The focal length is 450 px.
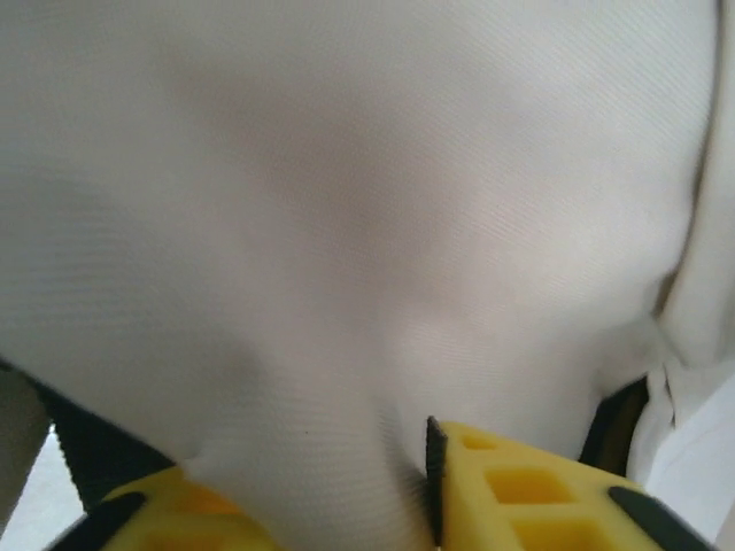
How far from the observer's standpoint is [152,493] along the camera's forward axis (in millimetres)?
64

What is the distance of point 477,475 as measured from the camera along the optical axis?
68mm

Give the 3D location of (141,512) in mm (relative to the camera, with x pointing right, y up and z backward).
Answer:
(-30, -32, -59)

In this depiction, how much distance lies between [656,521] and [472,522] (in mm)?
23

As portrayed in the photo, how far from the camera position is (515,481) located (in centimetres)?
7.2

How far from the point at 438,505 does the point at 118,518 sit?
0.05 metres

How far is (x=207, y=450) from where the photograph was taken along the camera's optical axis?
0.07 m

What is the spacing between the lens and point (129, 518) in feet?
0.19

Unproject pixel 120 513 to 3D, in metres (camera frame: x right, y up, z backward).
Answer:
(-0.033, -0.032, -0.059)

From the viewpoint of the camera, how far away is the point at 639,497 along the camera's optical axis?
61 millimetres

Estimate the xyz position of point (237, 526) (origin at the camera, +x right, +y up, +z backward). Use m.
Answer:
(-0.017, -0.033, -0.058)

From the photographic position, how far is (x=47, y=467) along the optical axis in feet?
0.37

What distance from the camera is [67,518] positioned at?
0.12 meters

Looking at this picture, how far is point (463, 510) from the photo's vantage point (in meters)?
0.06
